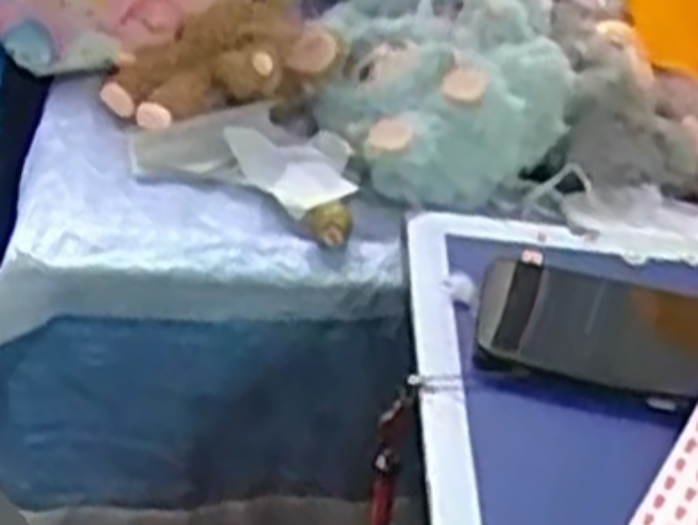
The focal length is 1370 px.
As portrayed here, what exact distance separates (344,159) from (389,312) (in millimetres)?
102

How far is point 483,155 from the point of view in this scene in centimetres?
72.7

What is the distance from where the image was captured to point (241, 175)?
723 millimetres

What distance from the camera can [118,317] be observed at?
0.68 meters

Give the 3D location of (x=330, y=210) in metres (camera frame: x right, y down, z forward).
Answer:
(-0.009, -0.026, 0.693)

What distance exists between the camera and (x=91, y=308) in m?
0.67

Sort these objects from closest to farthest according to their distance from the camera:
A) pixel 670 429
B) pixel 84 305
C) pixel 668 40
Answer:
pixel 670 429 < pixel 84 305 < pixel 668 40

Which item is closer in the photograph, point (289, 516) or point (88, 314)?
point (88, 314)

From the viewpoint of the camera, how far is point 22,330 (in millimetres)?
681

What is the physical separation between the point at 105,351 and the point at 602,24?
0.35 m

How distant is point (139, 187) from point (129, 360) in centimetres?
9.1

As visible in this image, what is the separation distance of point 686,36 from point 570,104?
0.11 m

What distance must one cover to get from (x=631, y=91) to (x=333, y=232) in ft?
0.64

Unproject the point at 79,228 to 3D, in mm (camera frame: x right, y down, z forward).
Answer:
(-134, -17, 679)

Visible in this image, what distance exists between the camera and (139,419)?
2.328 ft

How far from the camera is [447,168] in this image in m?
0.73

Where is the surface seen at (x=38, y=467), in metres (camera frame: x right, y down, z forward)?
(-0.163, 0.107, 0.718)

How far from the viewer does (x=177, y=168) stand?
0.71m

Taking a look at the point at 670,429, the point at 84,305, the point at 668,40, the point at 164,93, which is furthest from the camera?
the point at 668,40

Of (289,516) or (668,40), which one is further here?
(668,40)

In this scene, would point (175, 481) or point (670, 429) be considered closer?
point (670, 429)

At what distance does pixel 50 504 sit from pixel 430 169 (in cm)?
26.8

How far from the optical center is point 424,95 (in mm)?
737
